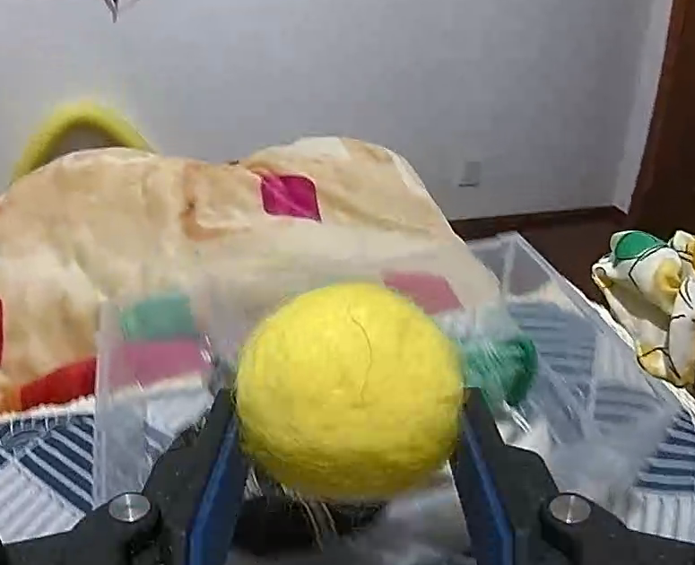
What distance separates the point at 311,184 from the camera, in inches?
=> Roughly 31.4 inches
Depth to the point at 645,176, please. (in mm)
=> Roughly 2118 millimeters
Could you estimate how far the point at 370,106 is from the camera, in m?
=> Roughly 1.641 meters
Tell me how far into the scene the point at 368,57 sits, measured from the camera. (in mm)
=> Roughly 1552 millimeters
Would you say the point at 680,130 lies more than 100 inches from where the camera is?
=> No
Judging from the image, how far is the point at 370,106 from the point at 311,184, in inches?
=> Roughly 37.0 inches
